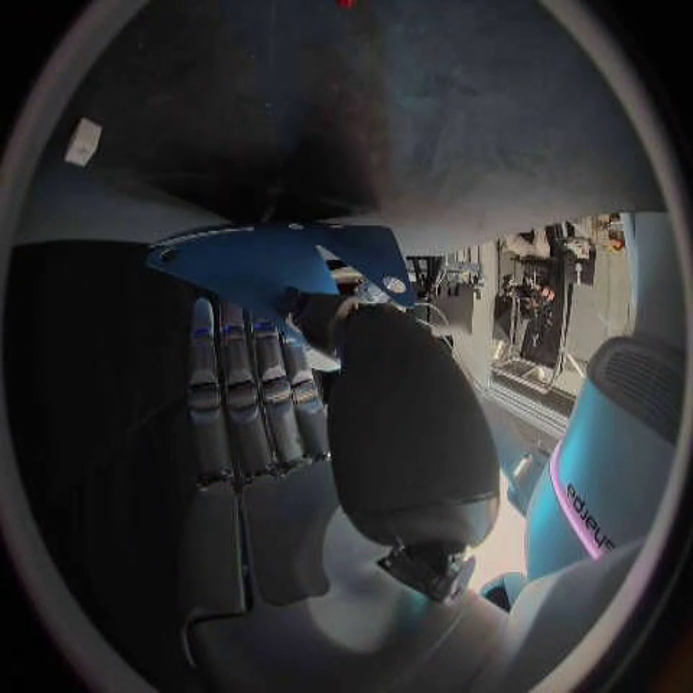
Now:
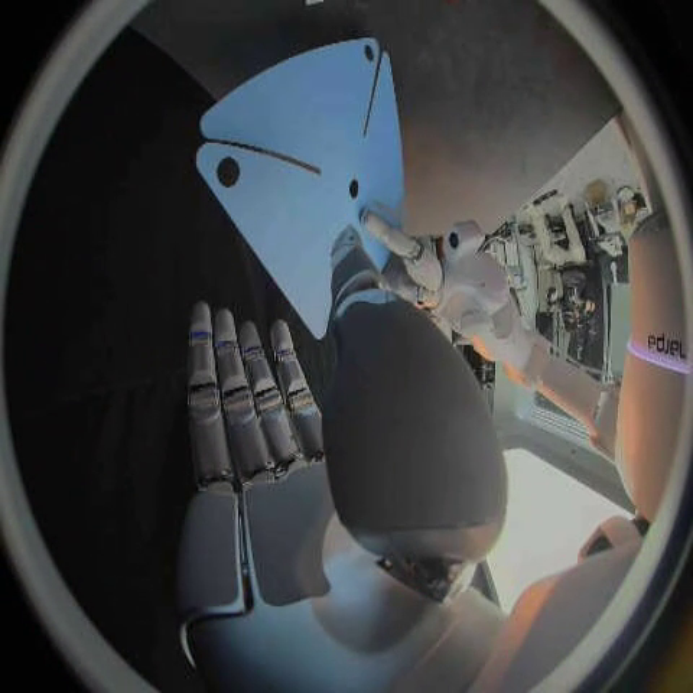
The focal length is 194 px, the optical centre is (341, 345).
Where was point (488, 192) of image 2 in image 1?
[435, 236]
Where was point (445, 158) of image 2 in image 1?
[373, 215]
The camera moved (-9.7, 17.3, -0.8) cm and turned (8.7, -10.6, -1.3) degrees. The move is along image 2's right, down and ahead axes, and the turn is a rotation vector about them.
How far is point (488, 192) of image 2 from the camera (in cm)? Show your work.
In image 1: (435, 236)
Lens distortion: too large to triangulate
Depth ~ 33.3 cm
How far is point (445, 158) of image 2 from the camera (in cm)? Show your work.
In image 1: (373, 215)
Lens distortion: too large to triangulate
Depth ~ 27.0 cm
